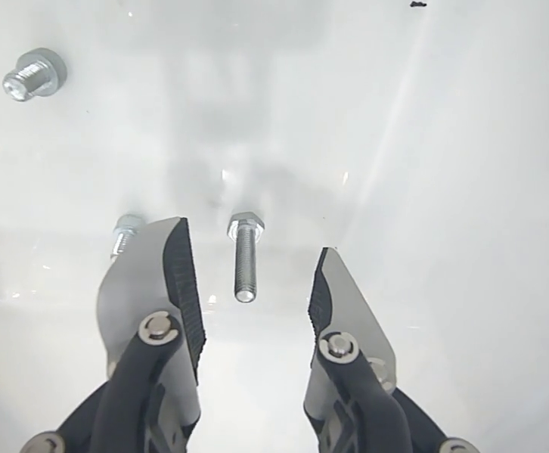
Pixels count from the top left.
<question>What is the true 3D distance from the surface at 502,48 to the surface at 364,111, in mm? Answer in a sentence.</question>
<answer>The segment joining the surface at 502,48 and the surface at 364,111 has a length of 46 mm.</answer>
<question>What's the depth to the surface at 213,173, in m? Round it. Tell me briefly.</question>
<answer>The depth of the surface at 213,173 is 0.14 m.</answer>
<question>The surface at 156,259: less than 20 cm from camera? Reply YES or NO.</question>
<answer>YES</answer>
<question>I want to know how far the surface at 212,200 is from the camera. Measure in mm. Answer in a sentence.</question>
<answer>Measured from the camera, the surface at 212,200 is 145 mm away.</answer>
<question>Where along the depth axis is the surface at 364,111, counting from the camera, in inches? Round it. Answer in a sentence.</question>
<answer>From where the picture was taken, the surface at 364,111 is about 5 in away.</answer>
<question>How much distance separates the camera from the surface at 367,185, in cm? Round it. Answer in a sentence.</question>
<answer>Seen from the camera, the surface at 367,185 lies at a depth of 15 cm.</answer>
